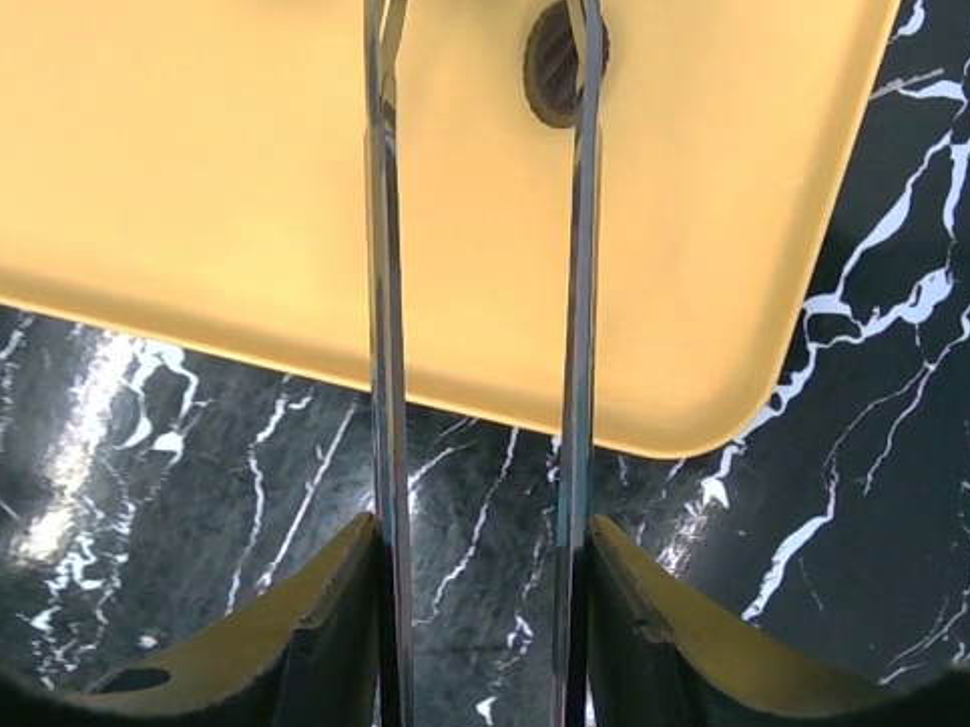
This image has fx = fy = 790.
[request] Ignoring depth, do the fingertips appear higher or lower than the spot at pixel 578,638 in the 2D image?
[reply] higher
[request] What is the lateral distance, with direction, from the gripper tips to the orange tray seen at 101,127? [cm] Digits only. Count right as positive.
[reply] -11.5
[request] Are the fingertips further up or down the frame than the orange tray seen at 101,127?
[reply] down
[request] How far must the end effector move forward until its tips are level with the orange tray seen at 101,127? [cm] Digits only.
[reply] 14.0
